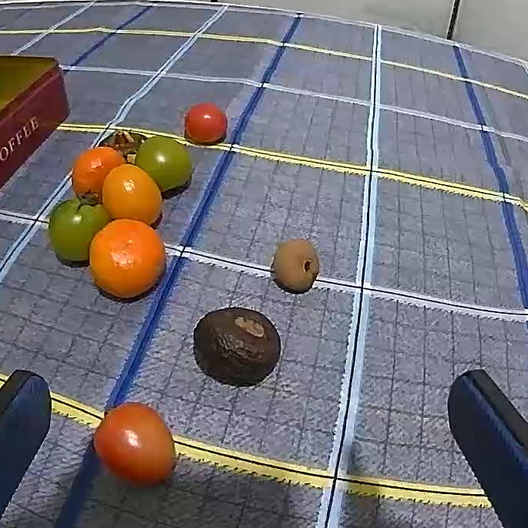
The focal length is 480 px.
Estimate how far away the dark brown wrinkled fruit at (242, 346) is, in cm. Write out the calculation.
Physical size ≈ 3.9 cm
Endpoints: (193, 346), (280, 346)
Apparent size = 280 - 193 = 87 px
Depth = focal length × physical size / apparent size = 480 × 3.9 / 87 = 21.5 cm
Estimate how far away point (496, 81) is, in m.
0.473
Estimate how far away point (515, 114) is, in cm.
41.7
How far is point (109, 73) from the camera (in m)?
0.441
